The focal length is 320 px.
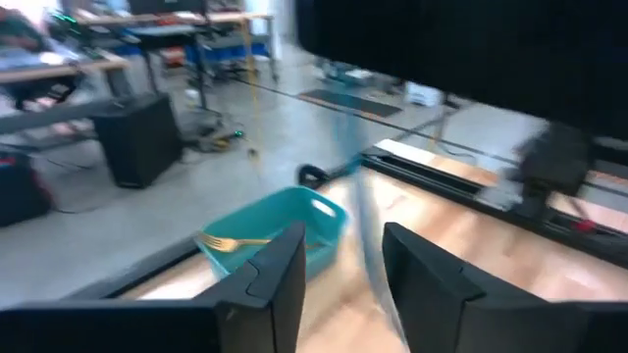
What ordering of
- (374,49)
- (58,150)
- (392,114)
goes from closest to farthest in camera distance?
(374,49) → (58,150) → (392,114)

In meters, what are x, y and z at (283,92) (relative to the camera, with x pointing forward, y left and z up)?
(4.925, 0.520, 1.355)

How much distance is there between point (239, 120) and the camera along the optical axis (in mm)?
3855

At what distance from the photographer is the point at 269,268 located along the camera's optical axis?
0.071m

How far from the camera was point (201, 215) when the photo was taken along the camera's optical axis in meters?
2.163

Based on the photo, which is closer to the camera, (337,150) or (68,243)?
(68,243)

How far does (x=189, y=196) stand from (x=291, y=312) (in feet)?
8.132

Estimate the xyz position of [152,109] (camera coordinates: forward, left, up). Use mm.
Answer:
(2502, 1299, 560)

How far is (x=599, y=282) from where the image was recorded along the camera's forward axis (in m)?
0.464

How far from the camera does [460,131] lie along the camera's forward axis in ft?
10.795

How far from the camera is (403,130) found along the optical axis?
11.280 ft

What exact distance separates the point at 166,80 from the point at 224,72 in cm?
88.2

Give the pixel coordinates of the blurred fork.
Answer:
(365, 230)

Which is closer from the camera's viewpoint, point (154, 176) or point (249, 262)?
point (249, 262)

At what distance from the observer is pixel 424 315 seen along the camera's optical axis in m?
0.075

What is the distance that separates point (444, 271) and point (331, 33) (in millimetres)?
54

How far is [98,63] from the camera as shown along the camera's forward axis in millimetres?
2455

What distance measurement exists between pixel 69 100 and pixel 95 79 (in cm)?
30.4
